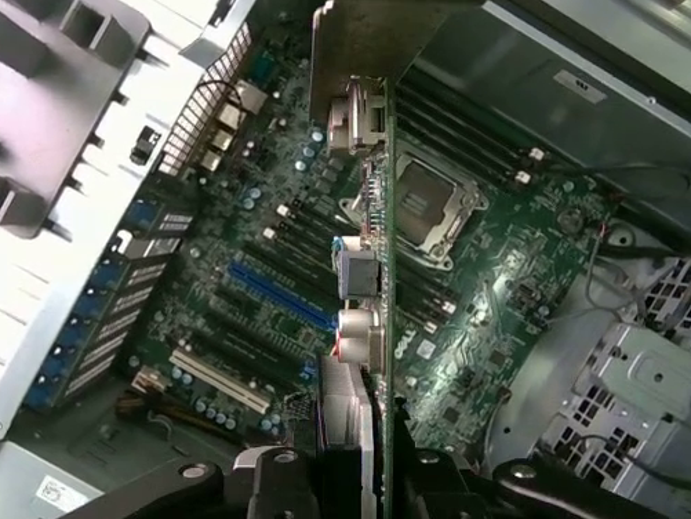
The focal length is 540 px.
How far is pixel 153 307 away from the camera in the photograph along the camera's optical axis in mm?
423

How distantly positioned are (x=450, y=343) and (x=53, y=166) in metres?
0.353

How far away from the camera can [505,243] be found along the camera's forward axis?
0.440 meters

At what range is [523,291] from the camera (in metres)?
0.433

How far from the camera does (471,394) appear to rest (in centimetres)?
44.5

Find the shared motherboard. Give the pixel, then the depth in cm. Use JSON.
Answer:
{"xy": [276, 268], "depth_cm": 42.5}

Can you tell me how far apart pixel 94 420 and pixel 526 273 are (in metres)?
0.337

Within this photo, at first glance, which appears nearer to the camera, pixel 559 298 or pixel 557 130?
pixel 557 130

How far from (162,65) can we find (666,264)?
0.445 metres

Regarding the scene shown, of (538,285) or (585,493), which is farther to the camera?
(538,285)

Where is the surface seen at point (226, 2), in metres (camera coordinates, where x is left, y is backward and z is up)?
(0.064, -0.290, 0.140)

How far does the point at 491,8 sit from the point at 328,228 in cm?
20.0

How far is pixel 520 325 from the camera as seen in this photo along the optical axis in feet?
1.459

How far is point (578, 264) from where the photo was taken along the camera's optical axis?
446mm

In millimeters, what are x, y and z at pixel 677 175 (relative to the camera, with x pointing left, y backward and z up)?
(-212, -356, 53)

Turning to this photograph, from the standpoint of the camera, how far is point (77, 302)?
0.913 ft

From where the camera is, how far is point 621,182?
42.7 centimetres

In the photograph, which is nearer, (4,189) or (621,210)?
(4,189)
